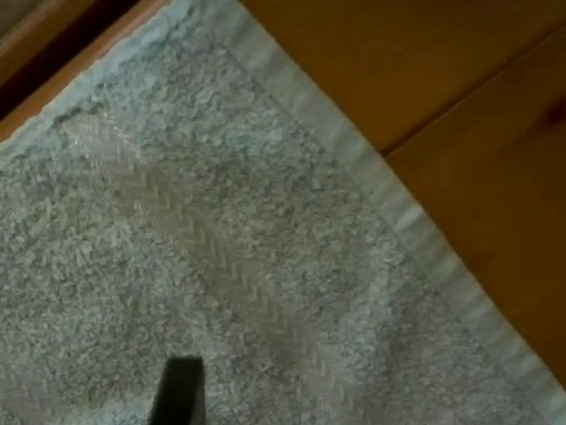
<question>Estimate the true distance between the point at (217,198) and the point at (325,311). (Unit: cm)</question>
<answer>around 5.8 centimetres</answer>
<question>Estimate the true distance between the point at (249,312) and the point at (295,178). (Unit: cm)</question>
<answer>around 5.3 centimetres</answer>
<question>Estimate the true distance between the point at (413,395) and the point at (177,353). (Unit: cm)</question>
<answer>around 9.2 centimetres</answer>
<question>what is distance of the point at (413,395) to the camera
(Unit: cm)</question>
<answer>around 29.9 centimetres</answer>
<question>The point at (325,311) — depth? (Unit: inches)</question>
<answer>around 11.3 inches</answer>
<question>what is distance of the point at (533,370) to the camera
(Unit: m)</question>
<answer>around 0.297 metres</answer>
